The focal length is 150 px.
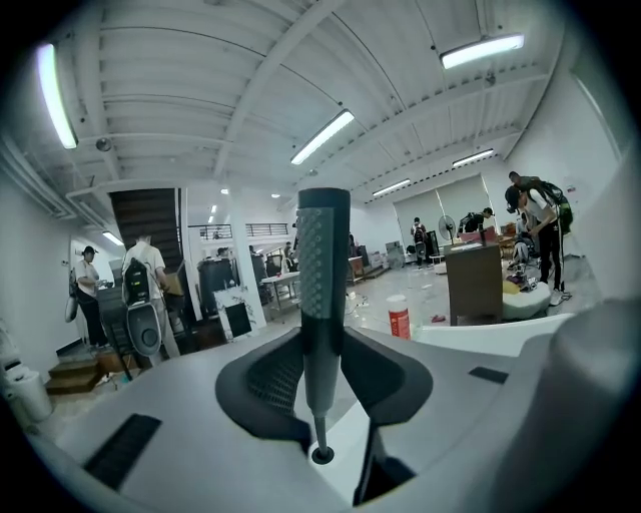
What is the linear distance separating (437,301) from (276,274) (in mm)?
4194

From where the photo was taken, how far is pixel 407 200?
625.9cm

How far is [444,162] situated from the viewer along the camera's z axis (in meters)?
4.547

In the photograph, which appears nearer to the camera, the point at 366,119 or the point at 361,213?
the point at 366,119

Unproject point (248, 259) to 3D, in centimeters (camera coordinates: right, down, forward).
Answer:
(-179.3, 15.1, 344.4)

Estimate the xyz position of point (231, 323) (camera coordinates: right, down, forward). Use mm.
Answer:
(-1733, 1341, 2475)

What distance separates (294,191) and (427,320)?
5.203 m

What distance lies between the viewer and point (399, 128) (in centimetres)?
269.2

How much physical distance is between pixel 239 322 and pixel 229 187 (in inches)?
127.26

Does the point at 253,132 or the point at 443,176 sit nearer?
the point at 253,132

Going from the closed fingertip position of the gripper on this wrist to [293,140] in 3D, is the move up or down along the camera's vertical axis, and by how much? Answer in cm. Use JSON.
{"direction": "up", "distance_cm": 269.0}

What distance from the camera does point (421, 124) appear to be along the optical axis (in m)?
2.832

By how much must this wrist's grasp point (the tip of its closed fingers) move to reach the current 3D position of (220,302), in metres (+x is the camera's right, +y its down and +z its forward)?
(-1.897, 0.861, 2.310)

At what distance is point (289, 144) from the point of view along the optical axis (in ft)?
10.306

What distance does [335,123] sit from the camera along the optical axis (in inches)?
89.99

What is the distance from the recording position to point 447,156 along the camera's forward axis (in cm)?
385.1

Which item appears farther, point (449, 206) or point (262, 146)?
point (449, 206)

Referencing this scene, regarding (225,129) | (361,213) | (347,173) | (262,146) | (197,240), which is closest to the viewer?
(225,129)

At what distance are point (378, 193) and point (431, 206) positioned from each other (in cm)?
255.9

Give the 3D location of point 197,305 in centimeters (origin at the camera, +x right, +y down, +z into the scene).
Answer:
(-289.1, 121.1, 280.9)

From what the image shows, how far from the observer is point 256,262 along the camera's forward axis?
401.3 cm

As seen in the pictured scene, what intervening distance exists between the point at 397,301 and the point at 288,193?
16.629ft

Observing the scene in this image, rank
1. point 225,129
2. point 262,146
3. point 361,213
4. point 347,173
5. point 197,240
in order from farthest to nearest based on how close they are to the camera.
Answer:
point 361,213 > point 347,173 > point 197,240 > point 262,146 > point 225,129

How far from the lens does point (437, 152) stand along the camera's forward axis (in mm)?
4005

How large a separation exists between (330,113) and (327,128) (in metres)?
0.513

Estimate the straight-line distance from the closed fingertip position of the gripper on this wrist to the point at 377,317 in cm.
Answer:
311.9

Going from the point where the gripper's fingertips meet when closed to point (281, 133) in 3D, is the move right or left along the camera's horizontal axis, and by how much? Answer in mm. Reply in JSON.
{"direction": "left", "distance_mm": 904}
